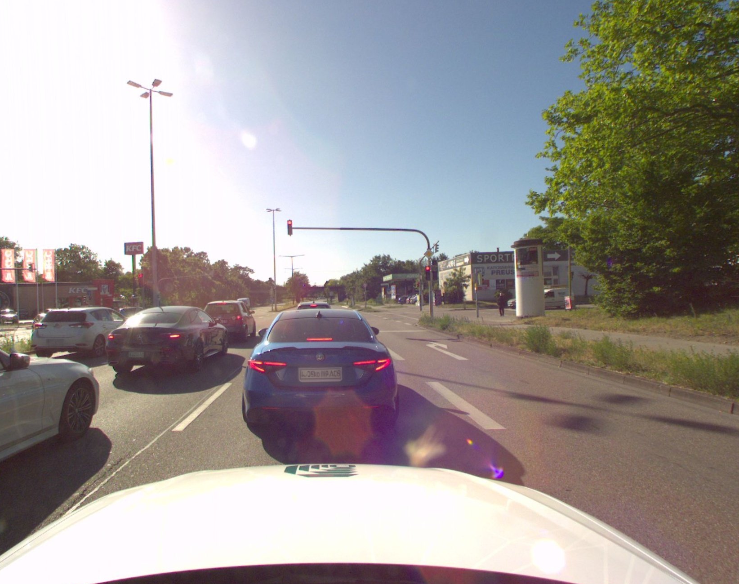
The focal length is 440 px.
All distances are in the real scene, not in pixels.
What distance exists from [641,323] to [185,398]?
570 inches

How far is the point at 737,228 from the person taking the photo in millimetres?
14830

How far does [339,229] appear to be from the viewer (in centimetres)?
2490

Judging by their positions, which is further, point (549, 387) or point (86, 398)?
point (549, 387)

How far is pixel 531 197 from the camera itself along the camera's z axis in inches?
1054

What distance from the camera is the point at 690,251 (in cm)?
1424

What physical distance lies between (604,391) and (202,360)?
25.5 feet

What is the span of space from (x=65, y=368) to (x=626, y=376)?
8858 millimetres

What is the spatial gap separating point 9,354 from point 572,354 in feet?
34.6

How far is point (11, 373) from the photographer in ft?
11.6

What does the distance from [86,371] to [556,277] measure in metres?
60.0

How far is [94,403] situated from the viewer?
4.84 meters

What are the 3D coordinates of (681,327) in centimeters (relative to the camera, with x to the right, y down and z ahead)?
(857, 101, 1346)

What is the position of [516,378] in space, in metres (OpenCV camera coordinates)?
(2.72, 1.63, 8.72)

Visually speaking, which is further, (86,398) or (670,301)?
(670,301)

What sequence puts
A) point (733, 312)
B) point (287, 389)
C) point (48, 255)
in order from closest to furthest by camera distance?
point (287, 389) → point (733, 312) → point (48, 255)

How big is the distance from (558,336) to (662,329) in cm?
273

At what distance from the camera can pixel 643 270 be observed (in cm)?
1565

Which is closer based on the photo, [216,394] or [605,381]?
[216,394]

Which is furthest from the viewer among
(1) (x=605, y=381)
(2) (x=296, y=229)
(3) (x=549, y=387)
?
(2) (x=296, y=229)

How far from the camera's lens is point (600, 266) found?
1709cm

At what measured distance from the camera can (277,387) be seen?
14.9ft

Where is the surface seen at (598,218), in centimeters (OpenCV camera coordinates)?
(817, -264, 1715)
